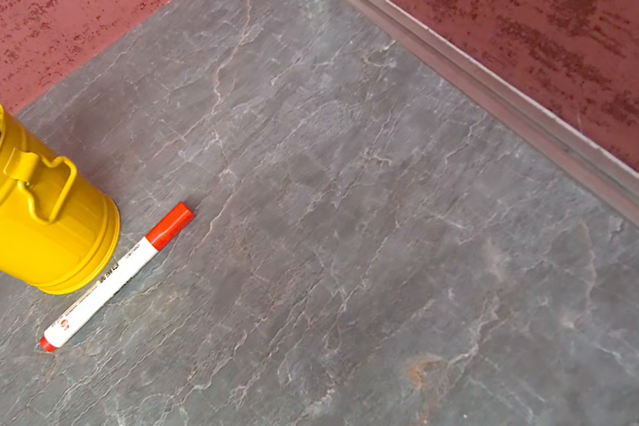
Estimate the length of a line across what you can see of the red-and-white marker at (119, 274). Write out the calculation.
Actual size ~ 14.6 cm
Edges: (43, 348), (189, 208)
Size in the image = sqrt((189 - 43)**2 + (348 - 208)**2) = 202 px
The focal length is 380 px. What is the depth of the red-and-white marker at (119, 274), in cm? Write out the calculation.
Depth = focal length * actual size / size in the image = 380 * 14.6 / 202 = 27.5 cm
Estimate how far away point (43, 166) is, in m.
0.24
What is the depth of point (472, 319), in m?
0.22
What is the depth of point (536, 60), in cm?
28.0
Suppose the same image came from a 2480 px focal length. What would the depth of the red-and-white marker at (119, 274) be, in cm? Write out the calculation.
Depth = focal length * actual size / size in the image = 2480 * 14.6 / 202 = 179.2 cm
